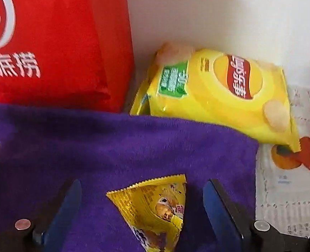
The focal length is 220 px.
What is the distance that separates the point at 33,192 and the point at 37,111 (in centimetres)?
8.7

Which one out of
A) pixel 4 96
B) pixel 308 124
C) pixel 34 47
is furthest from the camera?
pixel 308 124

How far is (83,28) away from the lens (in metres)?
0.142

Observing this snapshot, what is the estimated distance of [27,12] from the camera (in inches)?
5.15

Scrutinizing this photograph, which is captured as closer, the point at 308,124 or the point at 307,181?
the point at 307,181

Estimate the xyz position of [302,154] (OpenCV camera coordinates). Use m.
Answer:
(0.178, 0.034, 0.220)

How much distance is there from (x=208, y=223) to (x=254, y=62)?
194mm

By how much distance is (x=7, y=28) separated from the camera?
14.3 centimetres

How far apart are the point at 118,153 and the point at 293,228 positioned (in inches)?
7.35

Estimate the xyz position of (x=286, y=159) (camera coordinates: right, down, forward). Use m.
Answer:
(0.151, 0.038, 0.217)

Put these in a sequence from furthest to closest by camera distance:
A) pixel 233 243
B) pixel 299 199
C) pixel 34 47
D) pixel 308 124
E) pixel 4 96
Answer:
pixel 308 124 → pixel 4 96 → pixel 299 199 → pixel 34 47 → pixel 233 243

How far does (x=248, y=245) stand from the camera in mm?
66

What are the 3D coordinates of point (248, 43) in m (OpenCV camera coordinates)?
(0.123, -0.107, 0.254)

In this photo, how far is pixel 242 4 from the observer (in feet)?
0.704

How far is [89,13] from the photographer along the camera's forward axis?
0.431ft

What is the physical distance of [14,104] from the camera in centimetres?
22.1

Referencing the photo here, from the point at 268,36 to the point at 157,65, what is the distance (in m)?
0.154

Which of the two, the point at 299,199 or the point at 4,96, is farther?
the point at 4,96

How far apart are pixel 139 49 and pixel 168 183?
7.10 inches

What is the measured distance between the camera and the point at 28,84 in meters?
0.194

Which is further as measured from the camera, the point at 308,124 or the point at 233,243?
the point at 308,124

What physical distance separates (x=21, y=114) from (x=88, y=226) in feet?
0.475

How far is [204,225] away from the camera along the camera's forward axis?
0.525 feet
